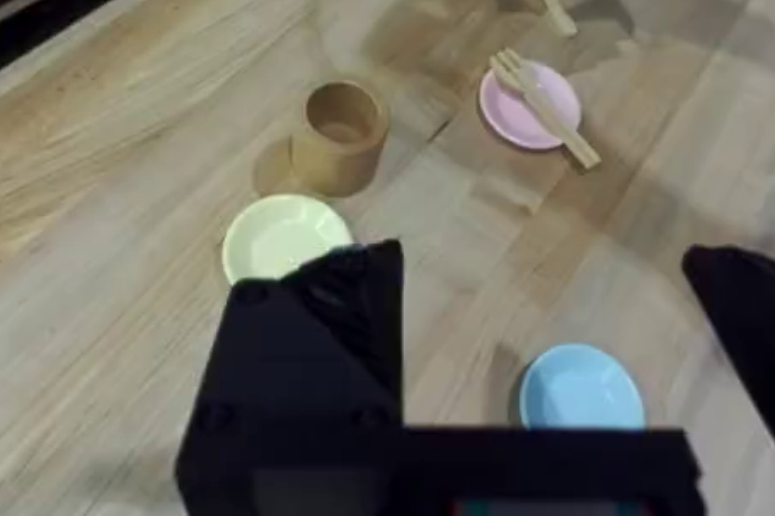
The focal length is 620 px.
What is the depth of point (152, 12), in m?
0.451
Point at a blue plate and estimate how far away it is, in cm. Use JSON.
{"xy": [578, 390], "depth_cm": 38.5}
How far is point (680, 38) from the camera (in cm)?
54.3
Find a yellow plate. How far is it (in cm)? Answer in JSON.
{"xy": [287, 229], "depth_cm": 39.5}
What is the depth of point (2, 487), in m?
0.312
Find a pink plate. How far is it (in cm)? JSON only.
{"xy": [510, 116], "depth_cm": 46.5}
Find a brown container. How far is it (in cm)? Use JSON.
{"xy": [339, 147], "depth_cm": 36.6}
